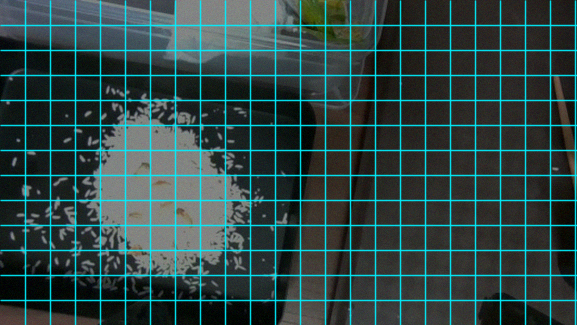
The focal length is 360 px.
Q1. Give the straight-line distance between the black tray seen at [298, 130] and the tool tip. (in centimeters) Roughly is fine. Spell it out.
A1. Twenty-three centimetres

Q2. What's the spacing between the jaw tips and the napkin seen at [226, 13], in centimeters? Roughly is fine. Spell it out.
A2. Twenty-eight centimetres

